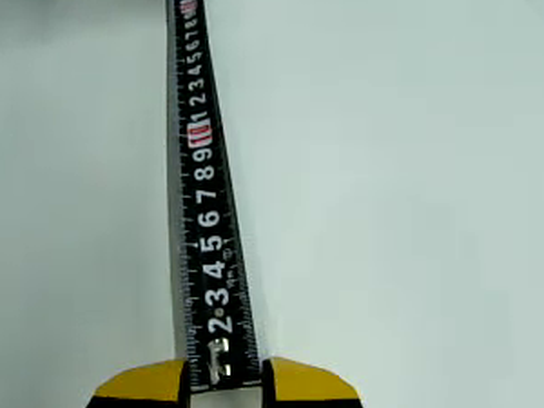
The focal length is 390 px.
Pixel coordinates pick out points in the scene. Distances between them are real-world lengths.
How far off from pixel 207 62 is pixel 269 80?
35 mm

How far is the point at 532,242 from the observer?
17.5 centimetres

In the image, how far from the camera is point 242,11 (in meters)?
0.22

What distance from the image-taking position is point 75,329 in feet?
0.44

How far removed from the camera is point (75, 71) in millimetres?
187

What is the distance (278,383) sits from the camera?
0.305 ft

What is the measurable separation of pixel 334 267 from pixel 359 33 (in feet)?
0.49

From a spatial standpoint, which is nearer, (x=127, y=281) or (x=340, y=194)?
(x=127, y=281)

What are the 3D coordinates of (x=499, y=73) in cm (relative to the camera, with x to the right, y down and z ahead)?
(16.4, -8.7, 22.6)

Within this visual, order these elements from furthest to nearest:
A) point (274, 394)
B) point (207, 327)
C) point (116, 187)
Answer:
point (116, 187)
point (207, 327)
point (274, 394)

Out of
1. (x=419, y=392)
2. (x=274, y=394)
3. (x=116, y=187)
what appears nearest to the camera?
(x=274, y=394)

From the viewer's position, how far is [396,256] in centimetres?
16.4

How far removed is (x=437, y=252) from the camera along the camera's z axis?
0.547 ft

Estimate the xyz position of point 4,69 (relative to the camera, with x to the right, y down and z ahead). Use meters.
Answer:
(-0.164, -0.080, 0.184)

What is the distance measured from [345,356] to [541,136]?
0.19 m

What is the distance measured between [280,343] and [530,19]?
1.157 feet

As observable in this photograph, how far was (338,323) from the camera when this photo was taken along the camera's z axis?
0.491 feet

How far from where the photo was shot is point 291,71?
0.659 feet

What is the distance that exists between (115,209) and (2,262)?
0.06 m

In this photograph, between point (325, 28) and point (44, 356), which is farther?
point (325, 28)

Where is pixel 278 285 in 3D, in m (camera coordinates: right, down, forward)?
(0.003, 0.033, 0.153)

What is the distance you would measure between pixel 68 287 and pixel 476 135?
0.733ft

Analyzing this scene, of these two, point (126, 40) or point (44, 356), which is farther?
point (126, 40)
